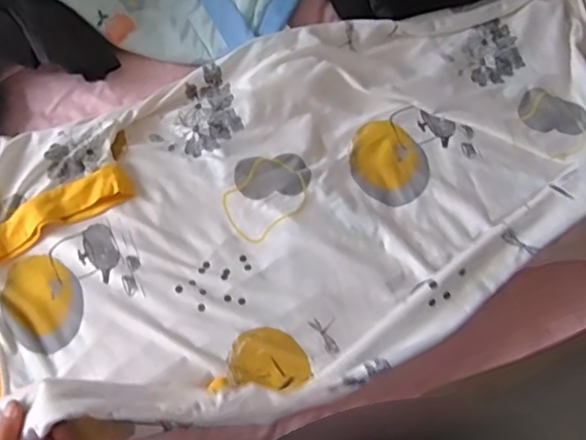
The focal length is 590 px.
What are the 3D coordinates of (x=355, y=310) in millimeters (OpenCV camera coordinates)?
(61, 93, 611)

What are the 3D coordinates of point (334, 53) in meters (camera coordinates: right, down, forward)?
(0.046, -0.197, 0.714)

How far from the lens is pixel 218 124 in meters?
0.689

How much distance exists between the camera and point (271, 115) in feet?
2.294

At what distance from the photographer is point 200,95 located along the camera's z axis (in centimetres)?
70.2

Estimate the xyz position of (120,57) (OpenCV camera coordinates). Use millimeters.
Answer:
(-212, -198, 709)

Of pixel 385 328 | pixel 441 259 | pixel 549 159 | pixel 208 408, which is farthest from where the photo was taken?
pixel 549 159

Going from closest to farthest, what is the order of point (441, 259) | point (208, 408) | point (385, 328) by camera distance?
point (208, 408)
point (385, 328)
point (441, 259)

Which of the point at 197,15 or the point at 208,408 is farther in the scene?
the point at 197,15

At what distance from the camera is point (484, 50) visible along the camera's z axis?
75.8 centimetres

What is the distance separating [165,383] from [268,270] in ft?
0.509

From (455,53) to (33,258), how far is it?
0.553 meters

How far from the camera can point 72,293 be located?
59.7cm

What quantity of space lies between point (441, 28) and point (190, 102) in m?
0.330

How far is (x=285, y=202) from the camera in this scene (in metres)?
0.659

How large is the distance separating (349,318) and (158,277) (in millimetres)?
202

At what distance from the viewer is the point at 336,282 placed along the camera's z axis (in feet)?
2.026

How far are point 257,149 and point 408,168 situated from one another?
0.569 ft

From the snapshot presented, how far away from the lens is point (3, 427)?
446 millimetres

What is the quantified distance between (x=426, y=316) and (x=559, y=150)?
0.278 m

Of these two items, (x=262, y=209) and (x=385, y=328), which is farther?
(x=262, y=209)

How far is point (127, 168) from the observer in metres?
0.660
